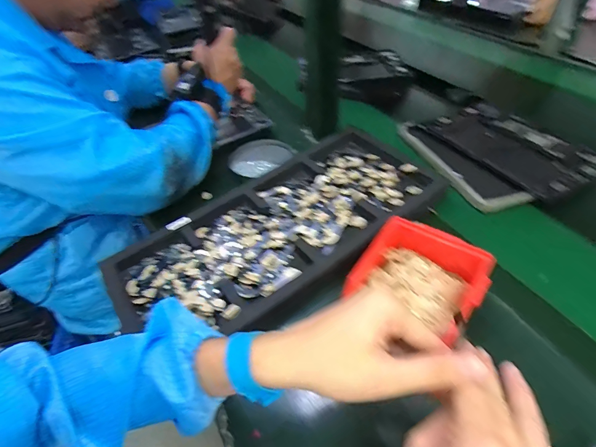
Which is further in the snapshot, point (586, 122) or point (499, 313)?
point (586, 122)

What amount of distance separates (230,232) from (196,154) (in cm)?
14.4

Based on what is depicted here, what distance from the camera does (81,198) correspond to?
0.512 meters

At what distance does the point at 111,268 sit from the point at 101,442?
0.257 metres

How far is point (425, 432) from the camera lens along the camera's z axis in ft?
0.764

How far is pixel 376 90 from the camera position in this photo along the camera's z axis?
777mm

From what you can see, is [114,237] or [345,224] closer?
[345,224]

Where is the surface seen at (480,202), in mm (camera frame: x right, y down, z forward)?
(274, -31, 532)

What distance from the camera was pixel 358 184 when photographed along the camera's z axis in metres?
0.563

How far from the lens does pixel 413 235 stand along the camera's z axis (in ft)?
1.427

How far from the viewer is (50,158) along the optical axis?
447 millimetres

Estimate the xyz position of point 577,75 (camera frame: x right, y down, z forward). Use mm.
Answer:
(699, -371, 892)

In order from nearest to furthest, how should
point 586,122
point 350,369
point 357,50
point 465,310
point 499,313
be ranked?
point 350,369
point 465,310
point 499,313
point 357,50
point 586,122

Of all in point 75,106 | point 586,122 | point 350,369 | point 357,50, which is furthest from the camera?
point 586,122

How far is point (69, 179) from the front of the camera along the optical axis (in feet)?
1.545

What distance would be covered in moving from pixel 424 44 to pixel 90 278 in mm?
1353

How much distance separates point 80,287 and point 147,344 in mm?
459

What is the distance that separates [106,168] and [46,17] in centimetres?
35.3

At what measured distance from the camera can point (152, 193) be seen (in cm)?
54.9

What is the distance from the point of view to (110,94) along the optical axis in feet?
2.024

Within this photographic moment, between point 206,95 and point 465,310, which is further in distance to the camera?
point 206,95

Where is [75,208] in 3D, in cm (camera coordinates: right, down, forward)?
(-33.9, -2.3, 52.9)

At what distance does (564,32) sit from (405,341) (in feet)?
3.100
